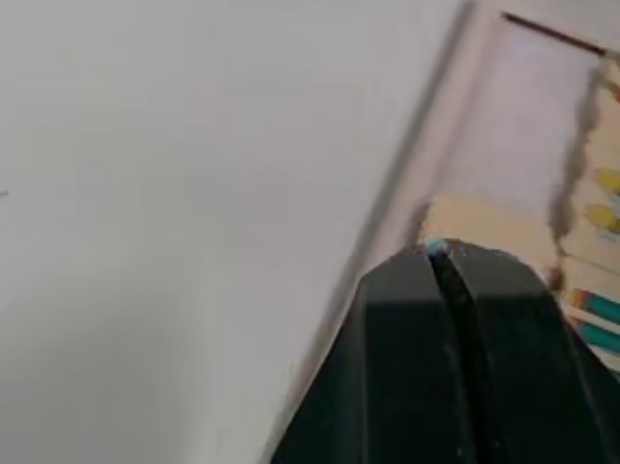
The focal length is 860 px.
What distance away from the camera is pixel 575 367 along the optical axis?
0.071 meters

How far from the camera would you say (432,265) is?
90mm

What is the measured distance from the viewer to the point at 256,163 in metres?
0.183

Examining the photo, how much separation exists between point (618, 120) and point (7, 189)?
14.1cm

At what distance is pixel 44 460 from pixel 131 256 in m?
0.041

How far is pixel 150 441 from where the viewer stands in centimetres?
14.3

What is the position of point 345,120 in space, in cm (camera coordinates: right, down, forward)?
(0.8, -2.6, 19.5)

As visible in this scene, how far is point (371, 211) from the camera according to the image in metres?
0.179

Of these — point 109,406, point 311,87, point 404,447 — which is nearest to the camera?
point 404,447

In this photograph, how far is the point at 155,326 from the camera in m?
0.156

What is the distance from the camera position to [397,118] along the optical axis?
198 millimetres

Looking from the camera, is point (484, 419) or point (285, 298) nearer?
point (484, 419)

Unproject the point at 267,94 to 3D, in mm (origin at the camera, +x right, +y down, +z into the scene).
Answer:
(-10, -32, 196)

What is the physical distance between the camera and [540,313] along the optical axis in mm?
77

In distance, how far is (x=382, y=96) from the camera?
201 mm

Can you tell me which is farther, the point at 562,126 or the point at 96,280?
the point at 562,126

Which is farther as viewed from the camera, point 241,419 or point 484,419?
point 241,419

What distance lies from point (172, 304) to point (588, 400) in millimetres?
102

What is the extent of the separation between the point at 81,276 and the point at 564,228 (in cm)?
10.1

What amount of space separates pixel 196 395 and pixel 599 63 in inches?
5.58

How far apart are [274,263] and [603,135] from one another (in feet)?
0.296

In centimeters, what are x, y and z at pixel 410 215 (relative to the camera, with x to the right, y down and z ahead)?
(2.1, -0.4, 18.0)

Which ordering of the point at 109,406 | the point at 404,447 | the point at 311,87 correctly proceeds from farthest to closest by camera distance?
1. the point at 311,87
2. the point at 109,406
3. the point at 404,447
